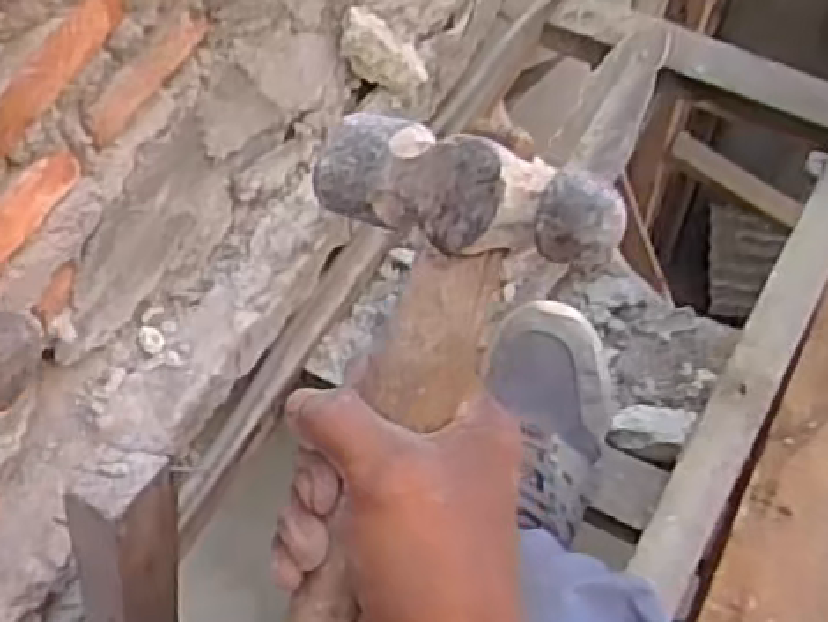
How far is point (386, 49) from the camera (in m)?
0.937
